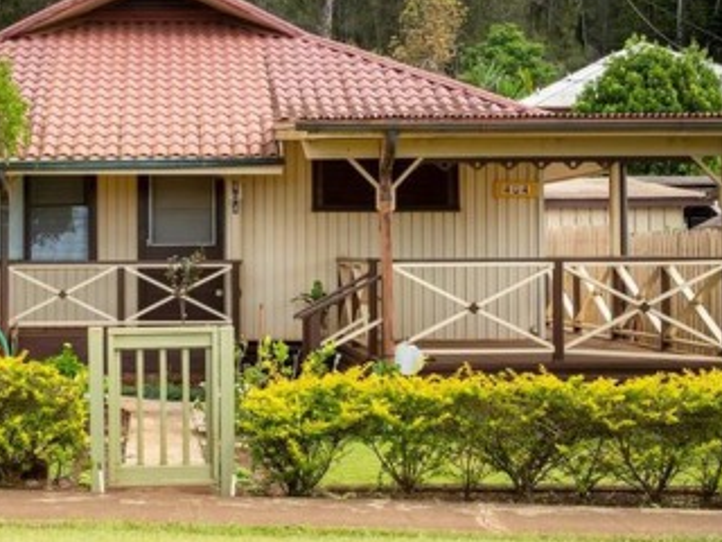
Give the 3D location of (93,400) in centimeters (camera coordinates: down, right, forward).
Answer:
(95, -195, 1202)

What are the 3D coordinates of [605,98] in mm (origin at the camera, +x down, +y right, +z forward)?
(-3612, 5064, 35263)

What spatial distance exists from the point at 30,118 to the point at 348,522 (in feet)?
35.5

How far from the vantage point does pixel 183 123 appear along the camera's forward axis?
20716 mm

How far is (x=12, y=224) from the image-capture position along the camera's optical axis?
800 inches

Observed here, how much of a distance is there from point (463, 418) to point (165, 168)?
27.6 feet

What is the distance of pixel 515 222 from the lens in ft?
68.3

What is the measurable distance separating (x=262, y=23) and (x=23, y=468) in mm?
12602

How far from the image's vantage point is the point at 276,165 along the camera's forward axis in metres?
19.7

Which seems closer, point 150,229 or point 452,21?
point 150,229

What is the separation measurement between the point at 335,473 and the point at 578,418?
2.26m

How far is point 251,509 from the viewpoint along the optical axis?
455 inches

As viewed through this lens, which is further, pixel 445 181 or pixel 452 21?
pixel 452 21

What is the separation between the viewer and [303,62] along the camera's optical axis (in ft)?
74.7

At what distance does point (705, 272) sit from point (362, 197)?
13.9ft

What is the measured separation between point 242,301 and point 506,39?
34.3 meters

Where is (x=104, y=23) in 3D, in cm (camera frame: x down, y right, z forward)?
(-359, -371, 2377)

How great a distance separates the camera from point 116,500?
11834mm

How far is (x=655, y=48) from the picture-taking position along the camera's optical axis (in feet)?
121

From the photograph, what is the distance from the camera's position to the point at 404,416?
12.2 metres
